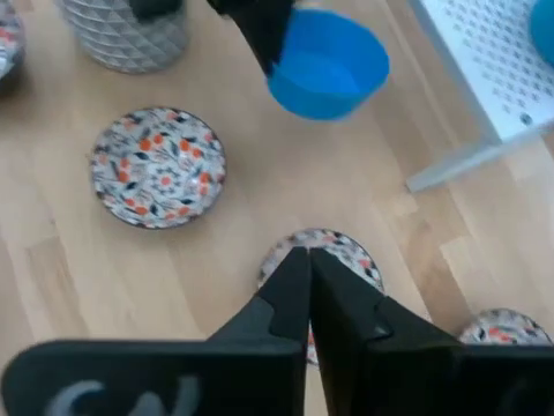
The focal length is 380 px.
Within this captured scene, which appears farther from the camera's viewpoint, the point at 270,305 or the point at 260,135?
the point at 260,135

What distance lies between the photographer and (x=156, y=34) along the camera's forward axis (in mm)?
388

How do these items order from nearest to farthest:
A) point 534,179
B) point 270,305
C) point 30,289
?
1. point 270,305
2. point 30,289
3. point 534,179

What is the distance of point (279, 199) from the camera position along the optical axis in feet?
1.394

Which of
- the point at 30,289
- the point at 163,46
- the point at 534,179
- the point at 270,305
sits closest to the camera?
the point at 270,305

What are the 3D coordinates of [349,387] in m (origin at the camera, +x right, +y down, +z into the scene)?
(0.014, 0.035, 0.073)

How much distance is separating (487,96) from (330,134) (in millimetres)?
183

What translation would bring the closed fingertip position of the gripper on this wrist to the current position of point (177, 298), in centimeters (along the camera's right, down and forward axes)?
(-11.3, 7.3, 27.1)

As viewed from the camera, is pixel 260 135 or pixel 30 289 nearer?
pixel 30 289

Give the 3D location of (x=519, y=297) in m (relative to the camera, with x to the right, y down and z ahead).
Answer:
(0.288, 0.106, 0.438)

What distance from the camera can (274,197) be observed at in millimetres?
425

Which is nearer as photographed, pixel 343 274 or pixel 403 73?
pixel 343 274

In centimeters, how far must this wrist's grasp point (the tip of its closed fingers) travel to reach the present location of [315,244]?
26.3

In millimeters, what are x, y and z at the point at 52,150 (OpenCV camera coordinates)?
(-242, -62, 401)

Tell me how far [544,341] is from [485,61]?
28.2cm

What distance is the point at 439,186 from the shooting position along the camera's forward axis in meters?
0.460

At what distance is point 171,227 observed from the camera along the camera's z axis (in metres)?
0.349

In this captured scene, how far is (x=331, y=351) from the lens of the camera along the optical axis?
82 mm

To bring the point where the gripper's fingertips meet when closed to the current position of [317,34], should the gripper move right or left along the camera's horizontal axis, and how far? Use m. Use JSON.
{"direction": "right", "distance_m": 0.030}

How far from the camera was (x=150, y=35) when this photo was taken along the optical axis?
38.2cm

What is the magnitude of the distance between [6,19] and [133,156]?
191 mm

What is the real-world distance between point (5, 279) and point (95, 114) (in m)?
0.193

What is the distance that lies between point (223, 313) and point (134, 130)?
208 mm

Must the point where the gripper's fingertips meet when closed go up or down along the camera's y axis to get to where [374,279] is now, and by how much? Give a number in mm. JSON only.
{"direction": "down", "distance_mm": 50}

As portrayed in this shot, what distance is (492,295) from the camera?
1.422ft

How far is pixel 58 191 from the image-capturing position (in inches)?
15.39

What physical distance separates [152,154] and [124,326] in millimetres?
180
